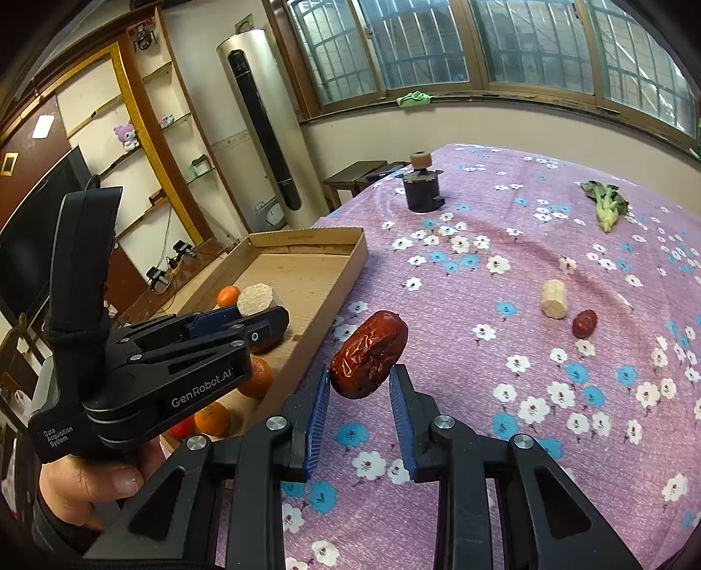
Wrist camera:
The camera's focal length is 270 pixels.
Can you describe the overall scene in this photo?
A hand-held gripper is holding a wrinkled reddish-brown dried fruit above a surface covered with a purple floral cloth. An open cardboard box with orange fruits sits on the left, and a few other items are spread over the cloth. Behind it are a tall silver floor-standing unit, shelves, a dark screen and a row of barred windows.
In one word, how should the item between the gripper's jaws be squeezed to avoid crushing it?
Gently
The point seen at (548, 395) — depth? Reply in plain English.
163 mm.
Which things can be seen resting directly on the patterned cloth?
A cardboard box, a dark container with a brown top, a leafy green vegetable, a pale cylindrical piece and a wrinkled reddish-brown fruit are on the cloth.
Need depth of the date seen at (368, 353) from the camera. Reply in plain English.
Roughly 118 mm.
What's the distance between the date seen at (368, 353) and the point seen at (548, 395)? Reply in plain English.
It's about 159 mm.
